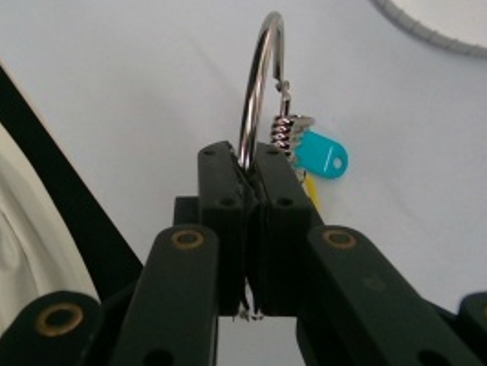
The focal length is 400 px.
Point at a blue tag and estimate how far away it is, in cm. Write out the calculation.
Position in the image: (323, 156)
Edge pixels: (315, 172), (329, 140)
Apparent size = √((329 - 315)² + (172 - 140)²) = 35 px
Actual size ≈ 2.0 cm
Depth = focal length × actual size / apparent size = 400 × 2.0 / 35 = 22.9 cm
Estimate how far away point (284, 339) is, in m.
0.241
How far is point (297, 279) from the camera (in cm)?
8.1
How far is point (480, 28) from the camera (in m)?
0.198
